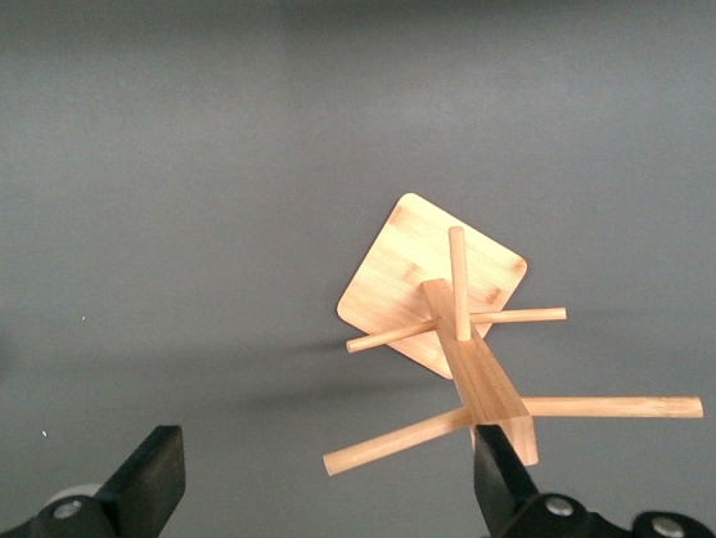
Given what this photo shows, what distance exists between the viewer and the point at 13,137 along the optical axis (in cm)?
54.7

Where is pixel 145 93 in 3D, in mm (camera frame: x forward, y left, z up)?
(535, 231, 191)

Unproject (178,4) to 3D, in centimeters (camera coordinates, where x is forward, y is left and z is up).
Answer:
(51.8, 19.0, 28.0)

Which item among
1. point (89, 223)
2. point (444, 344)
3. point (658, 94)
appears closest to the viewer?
point (444, 344)

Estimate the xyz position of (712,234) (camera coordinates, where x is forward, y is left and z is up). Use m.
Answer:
(0.541, -0.386, 0.037)

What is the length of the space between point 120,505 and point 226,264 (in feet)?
1.52

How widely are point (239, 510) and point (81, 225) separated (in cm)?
39.2

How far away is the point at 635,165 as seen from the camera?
531 mm

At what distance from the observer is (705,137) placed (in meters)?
0.52

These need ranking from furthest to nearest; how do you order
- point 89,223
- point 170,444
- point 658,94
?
point 89,223 → point 658,94 → point 170,444

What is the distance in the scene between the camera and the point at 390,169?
21.26 inches

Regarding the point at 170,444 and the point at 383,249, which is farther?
the point at 383,249

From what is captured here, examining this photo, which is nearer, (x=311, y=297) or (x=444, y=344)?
(x=444, y=344)

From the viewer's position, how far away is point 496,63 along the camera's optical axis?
519 millimetres

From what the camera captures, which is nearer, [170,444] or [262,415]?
[170,444]

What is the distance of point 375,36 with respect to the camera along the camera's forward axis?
518mm

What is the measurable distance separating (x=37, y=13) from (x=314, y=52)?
0.989ft

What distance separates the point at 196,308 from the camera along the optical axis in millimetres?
573

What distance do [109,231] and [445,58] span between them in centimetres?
41.6

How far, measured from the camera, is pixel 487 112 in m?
0.53

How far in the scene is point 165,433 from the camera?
0.471ft

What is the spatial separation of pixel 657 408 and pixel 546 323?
0.35m

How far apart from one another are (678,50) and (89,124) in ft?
2.07
